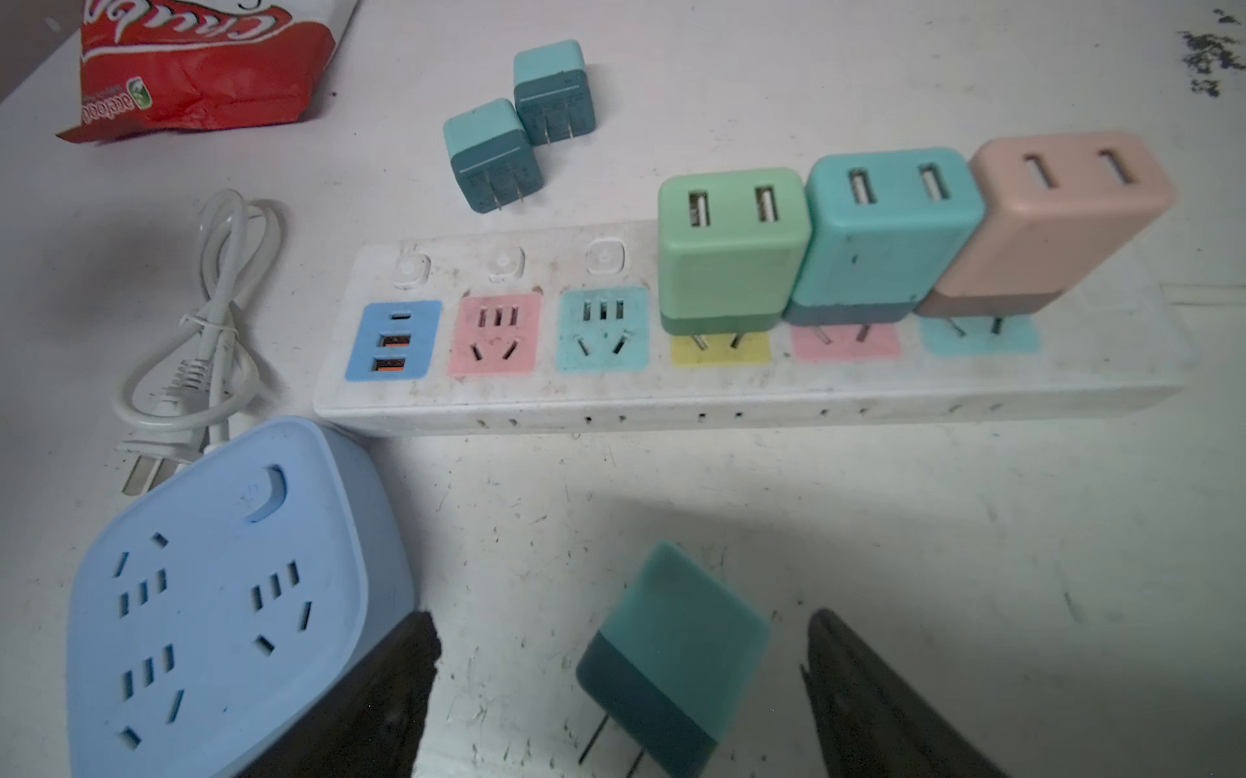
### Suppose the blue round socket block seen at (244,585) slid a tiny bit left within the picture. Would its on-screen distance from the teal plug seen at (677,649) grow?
yes

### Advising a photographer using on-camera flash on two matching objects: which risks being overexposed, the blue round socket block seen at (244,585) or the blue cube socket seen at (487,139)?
the blue round socket block

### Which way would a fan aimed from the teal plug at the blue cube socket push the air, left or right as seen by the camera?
left

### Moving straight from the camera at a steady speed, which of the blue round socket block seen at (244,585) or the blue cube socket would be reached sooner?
the blue round socket block

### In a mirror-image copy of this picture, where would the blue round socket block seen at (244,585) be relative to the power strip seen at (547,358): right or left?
right

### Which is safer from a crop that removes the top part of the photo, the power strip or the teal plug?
the teal plug

